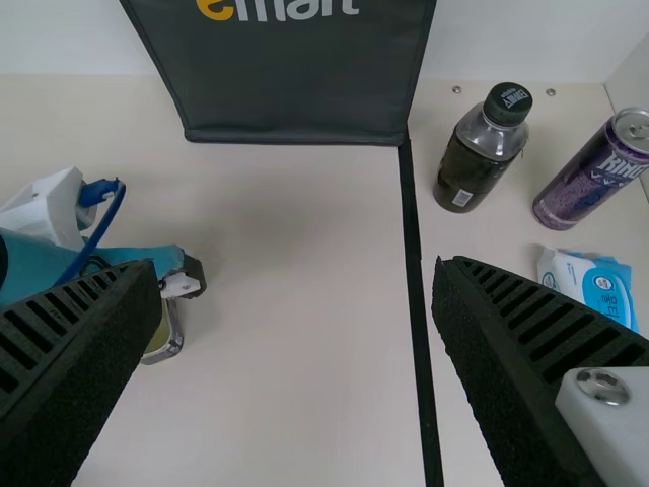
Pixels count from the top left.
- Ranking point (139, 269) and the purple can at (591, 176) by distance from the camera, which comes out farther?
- The purple can at (591, 176) is the more distant one.
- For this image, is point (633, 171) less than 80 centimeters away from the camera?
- yes
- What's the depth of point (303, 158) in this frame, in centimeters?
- It's 54.0 centimeters away.
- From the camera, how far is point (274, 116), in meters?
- Somewhere near 0.511 meters.
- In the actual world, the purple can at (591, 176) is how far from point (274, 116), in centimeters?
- Somewhere around 36.8 centimeters.
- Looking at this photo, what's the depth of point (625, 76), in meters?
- 0.576 meters, roughly.
